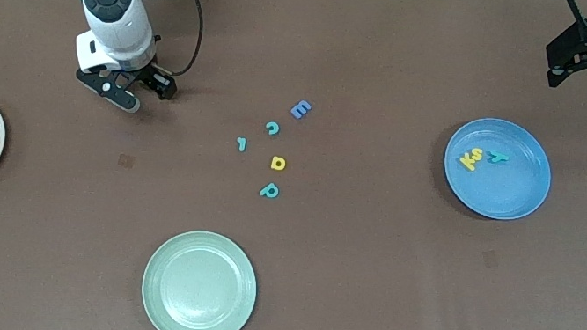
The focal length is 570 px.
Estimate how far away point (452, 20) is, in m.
1.207
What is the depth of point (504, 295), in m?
1.028
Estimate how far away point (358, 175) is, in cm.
110.1
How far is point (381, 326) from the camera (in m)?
1.011
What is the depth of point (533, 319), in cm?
101.5
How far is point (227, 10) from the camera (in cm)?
121.7
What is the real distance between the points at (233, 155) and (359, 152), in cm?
24.4
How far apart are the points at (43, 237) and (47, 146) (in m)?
0.179
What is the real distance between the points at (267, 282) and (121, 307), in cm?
26.6
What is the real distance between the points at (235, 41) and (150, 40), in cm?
31.3
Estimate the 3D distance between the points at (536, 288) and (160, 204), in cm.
69.7
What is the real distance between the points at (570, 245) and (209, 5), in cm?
83.8
